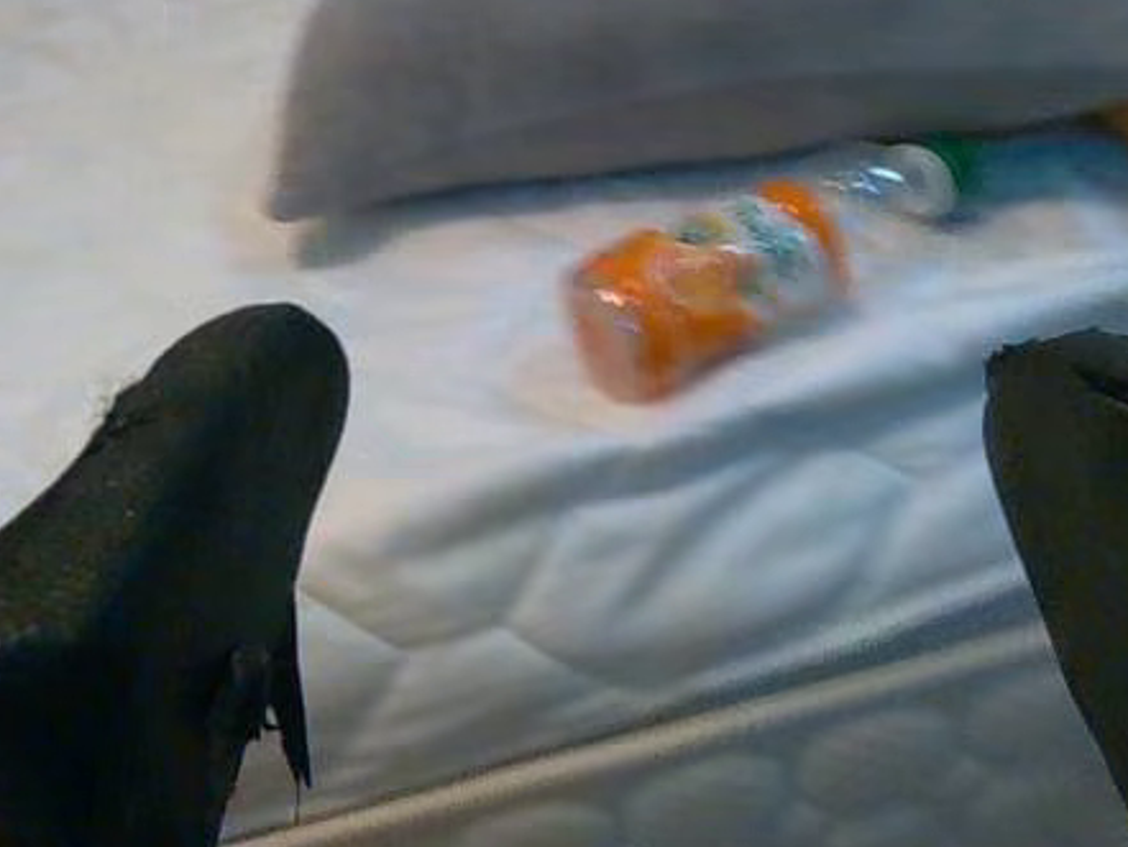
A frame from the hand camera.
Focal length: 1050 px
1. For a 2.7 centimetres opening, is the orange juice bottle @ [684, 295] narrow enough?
no
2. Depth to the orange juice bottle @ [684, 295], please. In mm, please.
364 millimetres
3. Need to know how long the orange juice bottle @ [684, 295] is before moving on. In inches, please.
4.2 inches
